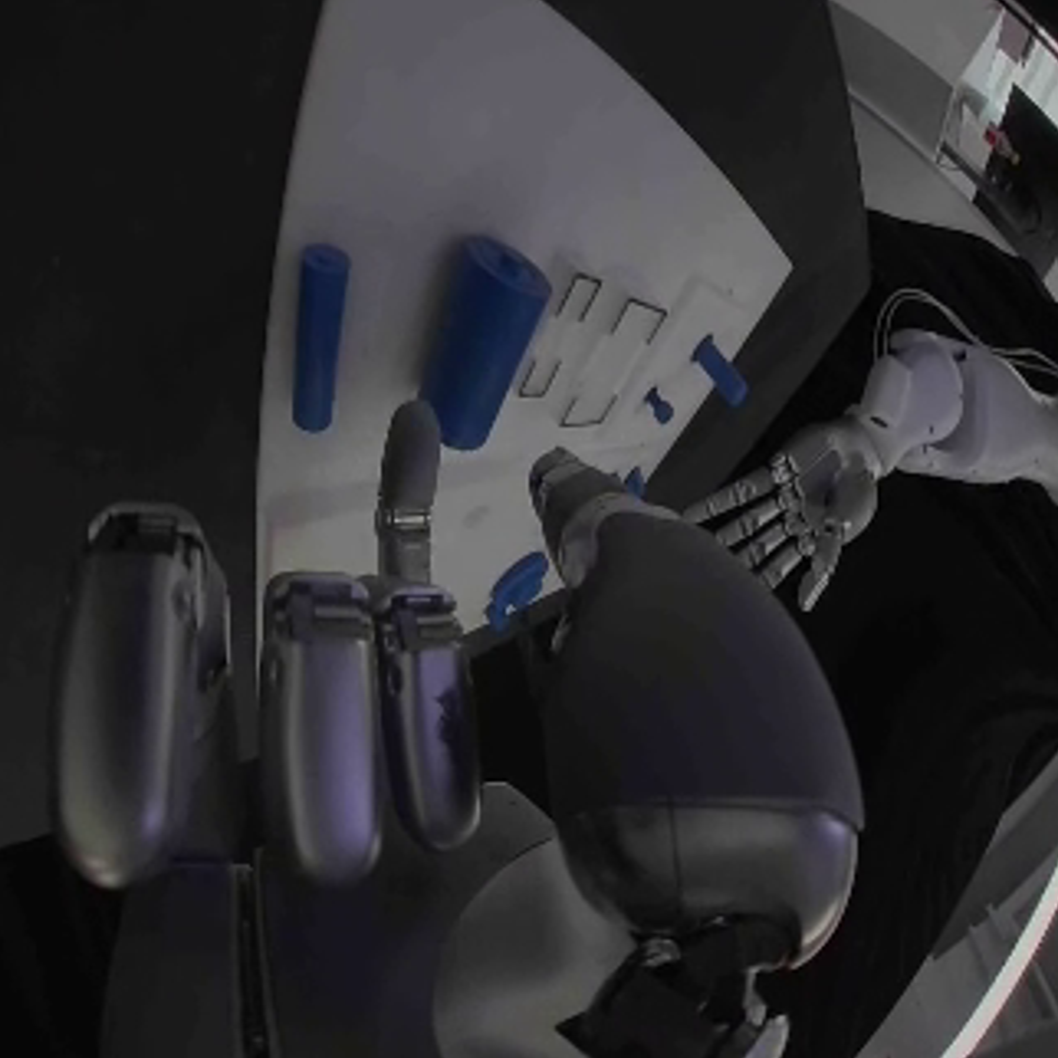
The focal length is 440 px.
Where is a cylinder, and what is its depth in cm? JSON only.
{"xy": [481, 336], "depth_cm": 13.7}
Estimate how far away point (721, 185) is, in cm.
18.4
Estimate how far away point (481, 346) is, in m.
0.14
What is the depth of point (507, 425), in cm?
22.6
